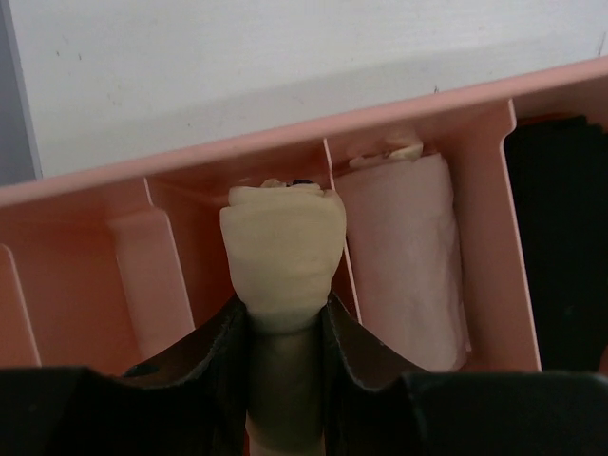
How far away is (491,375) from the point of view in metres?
0.033

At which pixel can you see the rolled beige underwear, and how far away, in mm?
(282, 249), 110 mm

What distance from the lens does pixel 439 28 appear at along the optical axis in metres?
0.188

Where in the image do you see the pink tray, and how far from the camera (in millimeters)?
[190,162], 113 millimeters

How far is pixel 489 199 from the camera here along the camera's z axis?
137 mm

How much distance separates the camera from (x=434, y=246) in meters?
0.153

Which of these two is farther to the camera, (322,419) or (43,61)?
(43,61)

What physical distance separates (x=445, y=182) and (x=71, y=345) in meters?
0.170

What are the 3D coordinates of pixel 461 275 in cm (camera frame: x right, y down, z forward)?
(6.7, 2.0, 16.5)

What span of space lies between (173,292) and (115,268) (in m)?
0.033

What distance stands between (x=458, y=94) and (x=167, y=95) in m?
0.149

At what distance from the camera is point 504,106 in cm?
11.8

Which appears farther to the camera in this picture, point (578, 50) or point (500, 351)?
point (578, 50)

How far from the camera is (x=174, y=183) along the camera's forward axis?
132 mm

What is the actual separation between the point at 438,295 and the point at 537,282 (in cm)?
3.7

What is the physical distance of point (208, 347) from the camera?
8.5 centimetres

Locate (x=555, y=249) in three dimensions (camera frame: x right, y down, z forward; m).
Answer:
(0.090, 0.007, 0.135)

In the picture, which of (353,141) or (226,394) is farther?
(353,141)

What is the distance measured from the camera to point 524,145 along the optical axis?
0.133 meters

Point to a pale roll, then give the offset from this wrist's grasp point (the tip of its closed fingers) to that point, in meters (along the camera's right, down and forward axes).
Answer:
(405, 256), offset (0.047, -0.014, 0.005)
